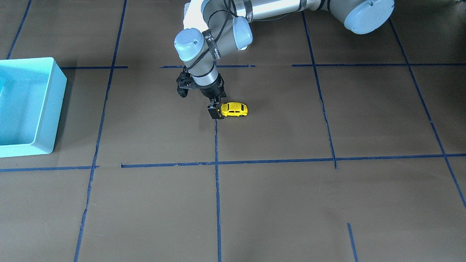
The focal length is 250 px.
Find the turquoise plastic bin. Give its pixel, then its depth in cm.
(32, 90), 91.0 cm
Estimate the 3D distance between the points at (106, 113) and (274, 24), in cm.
78.2
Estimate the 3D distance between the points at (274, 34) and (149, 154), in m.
0.71
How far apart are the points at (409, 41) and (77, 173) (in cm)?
139.8
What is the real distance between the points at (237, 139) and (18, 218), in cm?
70.1
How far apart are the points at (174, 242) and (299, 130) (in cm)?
54.7
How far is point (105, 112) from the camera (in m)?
0.89
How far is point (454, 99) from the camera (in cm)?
97.7
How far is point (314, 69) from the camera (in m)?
1.01
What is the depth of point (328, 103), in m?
0.95
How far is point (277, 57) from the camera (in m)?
1.02
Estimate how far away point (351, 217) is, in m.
0.78
